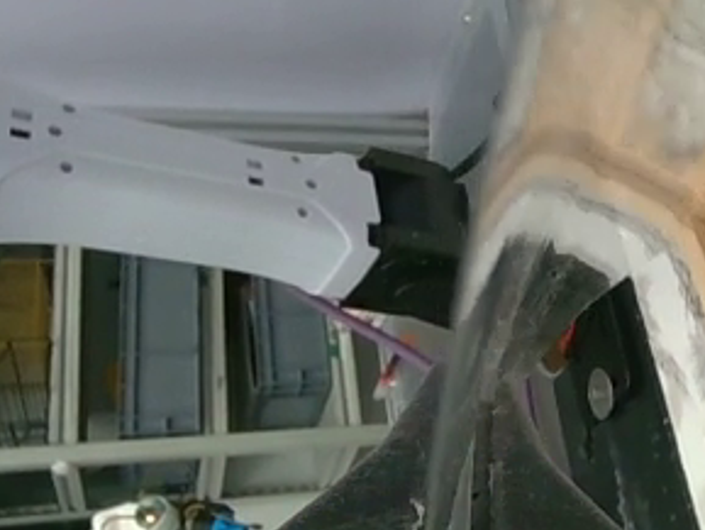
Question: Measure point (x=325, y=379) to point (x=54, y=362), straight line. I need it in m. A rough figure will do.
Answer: 0.6

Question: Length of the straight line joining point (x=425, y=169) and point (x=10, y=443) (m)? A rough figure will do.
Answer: 1.9

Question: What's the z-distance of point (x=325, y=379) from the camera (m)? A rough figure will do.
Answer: 2.4

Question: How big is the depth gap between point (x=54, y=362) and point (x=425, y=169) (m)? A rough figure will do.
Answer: 1.7

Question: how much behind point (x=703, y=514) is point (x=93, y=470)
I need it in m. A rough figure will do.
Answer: 1.8

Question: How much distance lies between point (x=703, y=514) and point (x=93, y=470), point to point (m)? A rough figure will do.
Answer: 2.0

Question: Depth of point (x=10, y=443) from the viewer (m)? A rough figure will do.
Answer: 2.2

